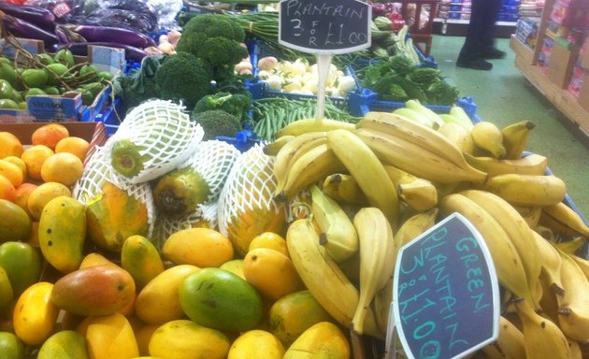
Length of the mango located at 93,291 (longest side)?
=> ~11.5 centimetres
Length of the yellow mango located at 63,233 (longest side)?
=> ~11.9 centimetres
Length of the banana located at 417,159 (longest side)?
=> ~20.0 centimetres
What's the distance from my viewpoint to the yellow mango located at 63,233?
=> ~119.6 centimetres
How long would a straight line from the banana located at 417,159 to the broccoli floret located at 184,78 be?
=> ~107.0 centimetres
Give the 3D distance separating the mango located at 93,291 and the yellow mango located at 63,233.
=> ~16.3 centimetres
